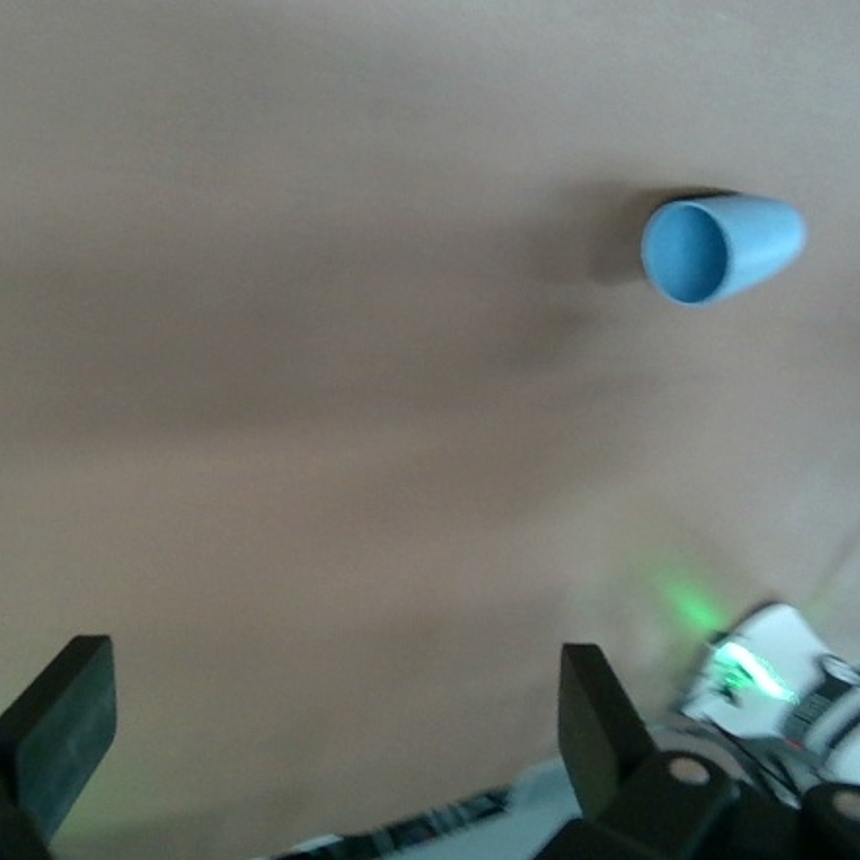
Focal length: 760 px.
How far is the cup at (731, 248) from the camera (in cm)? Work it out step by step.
True size: about 12.5 cm
Edges: (641, 256), (803, 242)
Size in the image = sqrt((803 - 641)^2 + (256 - 242)^2) = 163 px
Distance = focal length * true size / size in the image = 760 * 12.5 / 163 = 58.3 cm
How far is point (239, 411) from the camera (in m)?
0.508
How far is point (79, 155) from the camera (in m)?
0.387
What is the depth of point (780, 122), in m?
0.589
